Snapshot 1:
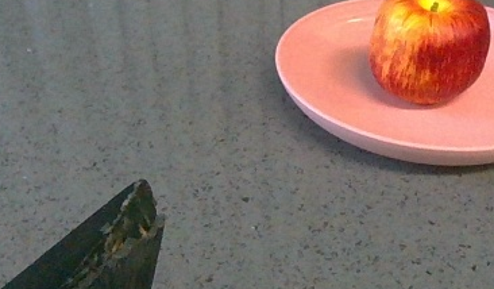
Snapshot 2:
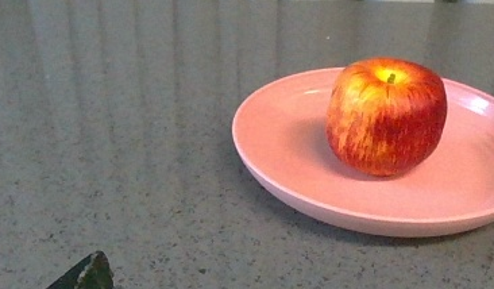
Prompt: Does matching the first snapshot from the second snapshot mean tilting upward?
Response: No.

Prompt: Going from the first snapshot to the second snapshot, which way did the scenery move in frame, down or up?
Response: Down.

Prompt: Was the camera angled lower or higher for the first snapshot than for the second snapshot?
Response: Lower.

